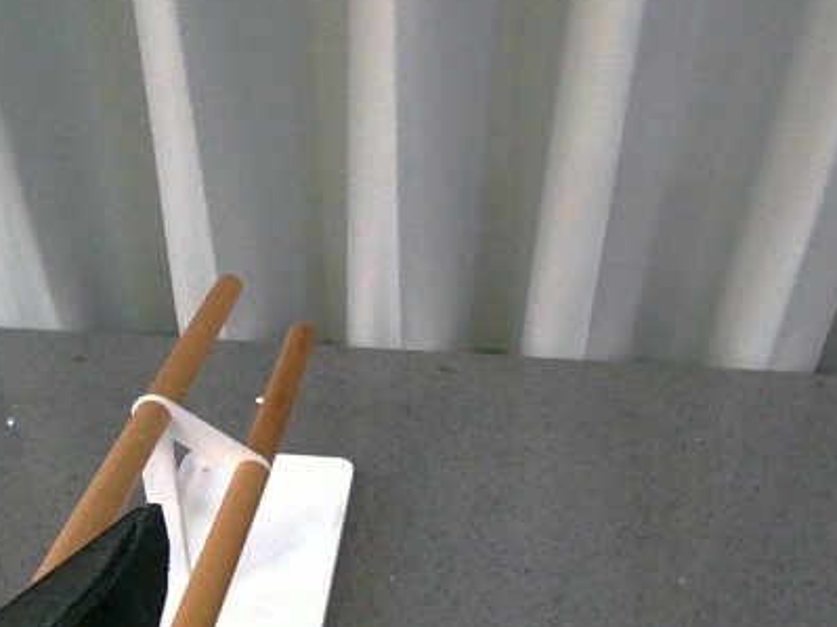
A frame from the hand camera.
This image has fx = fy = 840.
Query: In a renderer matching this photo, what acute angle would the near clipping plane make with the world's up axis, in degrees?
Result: about 28°
